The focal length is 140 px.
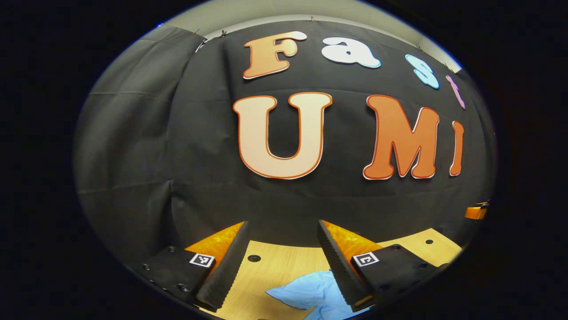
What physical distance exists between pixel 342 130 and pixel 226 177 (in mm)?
484

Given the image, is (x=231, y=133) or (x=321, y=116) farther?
(x=231, y=133)

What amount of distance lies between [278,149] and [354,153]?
0.817 ft

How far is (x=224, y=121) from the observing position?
0.534 meters

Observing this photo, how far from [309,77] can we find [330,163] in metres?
0.338

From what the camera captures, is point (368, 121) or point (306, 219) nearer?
point (368, 121)

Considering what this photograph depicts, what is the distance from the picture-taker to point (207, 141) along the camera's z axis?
51.3 cm

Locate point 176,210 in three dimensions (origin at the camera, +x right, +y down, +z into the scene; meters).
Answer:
(-0.474, 0.234, 0.466)

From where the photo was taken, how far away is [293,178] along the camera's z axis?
47.7 centimetres

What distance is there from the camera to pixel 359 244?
0.279 feet

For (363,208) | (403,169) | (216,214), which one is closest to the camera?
(403,169)

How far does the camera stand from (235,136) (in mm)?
554

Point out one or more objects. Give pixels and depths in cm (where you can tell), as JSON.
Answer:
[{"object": "wooden table", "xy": [274, 267], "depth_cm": 40.9}, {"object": "light blue shirt", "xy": [306, 292]}]

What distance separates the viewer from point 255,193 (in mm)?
533

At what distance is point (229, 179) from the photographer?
56.3 centimetres

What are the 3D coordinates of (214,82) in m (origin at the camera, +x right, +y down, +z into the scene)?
(-0.313, -0.420, 0.486)

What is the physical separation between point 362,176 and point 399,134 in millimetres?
215

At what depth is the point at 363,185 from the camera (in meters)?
0.429
